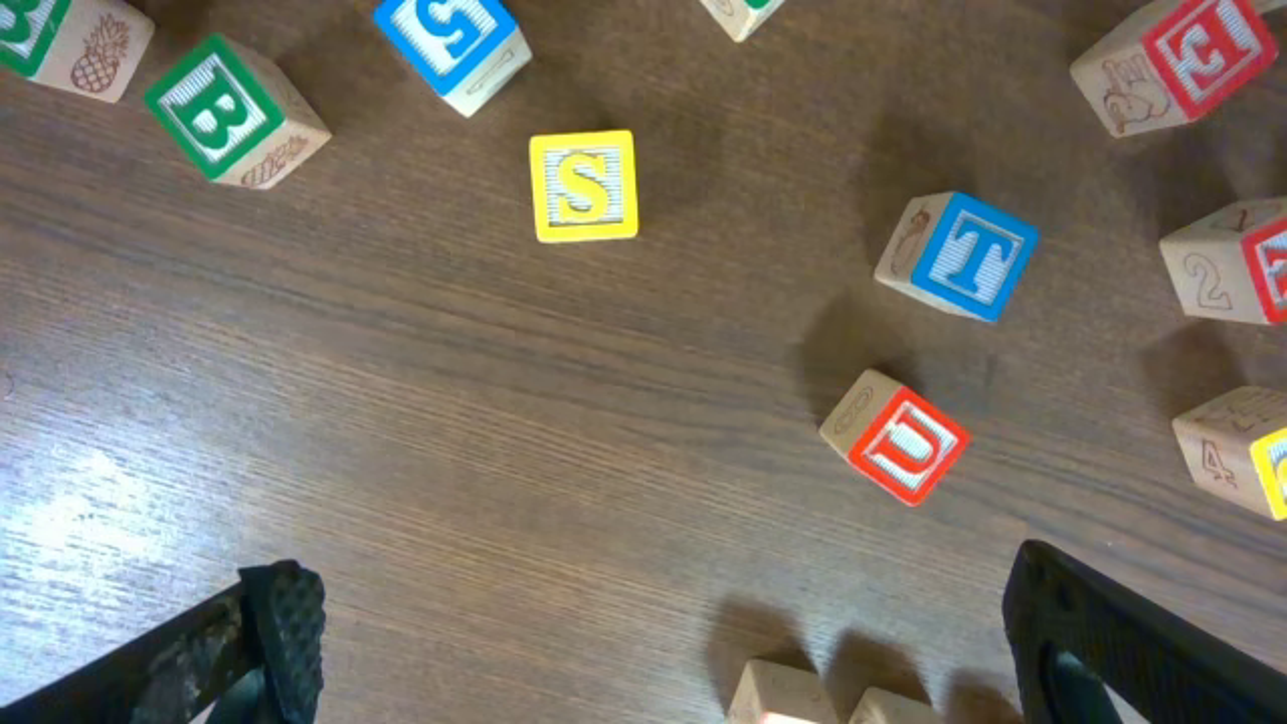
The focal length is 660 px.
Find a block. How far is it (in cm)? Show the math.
Position in the image: (238, 119)
Edge pixels: (188, 156), (284, 76)
Size in pixels = √((284 - 188)² + (156 - 76)²) = 125 px
True size ≈ 3.8 cm
Distance = focal length · true size / size in pixels = 660 · 3.8 / 125 = 20.1 cm
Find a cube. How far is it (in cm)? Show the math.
Position in the image: (958, 252)
Edge pixels: (896, 226), (1016, 282)
Size in pixels = √((1016 - 896)² + (282 - 226)²) = 132 px
True size ≈ 4.1 cm
Distance = focal length · true size / size in pixels = 660 · 4.1 / 132 = 20.5 cm
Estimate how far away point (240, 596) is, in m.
0.08
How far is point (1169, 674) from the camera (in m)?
0.06
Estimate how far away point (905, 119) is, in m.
0.22
